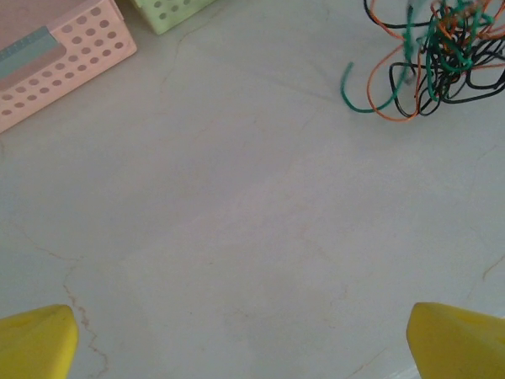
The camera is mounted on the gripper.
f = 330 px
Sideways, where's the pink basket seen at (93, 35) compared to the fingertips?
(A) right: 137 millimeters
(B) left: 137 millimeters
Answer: (B)
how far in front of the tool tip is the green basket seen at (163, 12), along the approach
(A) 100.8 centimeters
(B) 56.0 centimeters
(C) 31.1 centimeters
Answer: (C)
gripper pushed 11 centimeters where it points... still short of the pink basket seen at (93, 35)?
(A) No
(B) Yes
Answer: (B)
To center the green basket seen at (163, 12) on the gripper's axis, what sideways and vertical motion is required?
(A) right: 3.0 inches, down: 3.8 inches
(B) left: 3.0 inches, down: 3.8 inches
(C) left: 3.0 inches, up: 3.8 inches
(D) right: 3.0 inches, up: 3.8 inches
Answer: (C)
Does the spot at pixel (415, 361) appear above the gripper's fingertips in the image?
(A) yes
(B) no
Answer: (B)
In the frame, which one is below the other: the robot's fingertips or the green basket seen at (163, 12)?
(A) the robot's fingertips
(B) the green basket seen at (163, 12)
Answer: (A)
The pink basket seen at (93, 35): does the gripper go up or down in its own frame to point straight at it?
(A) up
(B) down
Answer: (A)
